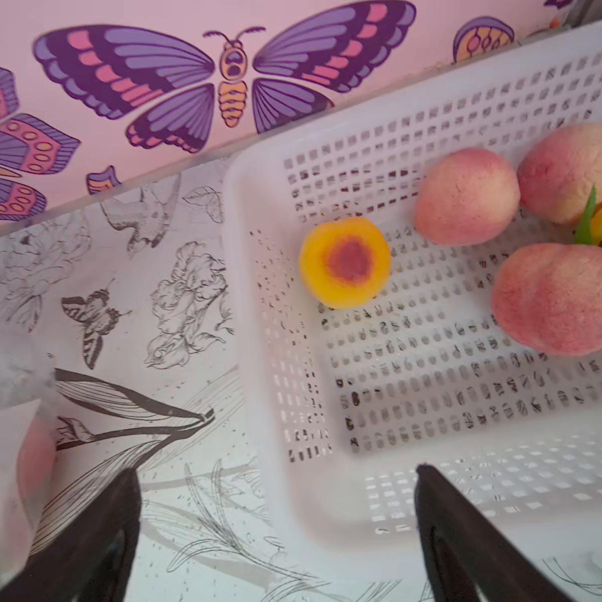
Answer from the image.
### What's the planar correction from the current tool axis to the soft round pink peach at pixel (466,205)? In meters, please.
right: 0.138m / up: 0.032m

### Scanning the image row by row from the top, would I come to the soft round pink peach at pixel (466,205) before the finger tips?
yes

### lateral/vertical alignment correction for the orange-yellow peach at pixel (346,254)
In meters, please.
right: 0.051m / up: 0.001m

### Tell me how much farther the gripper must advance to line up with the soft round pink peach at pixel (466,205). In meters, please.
0.188m

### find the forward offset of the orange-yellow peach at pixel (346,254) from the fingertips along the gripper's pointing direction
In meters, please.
0.178m

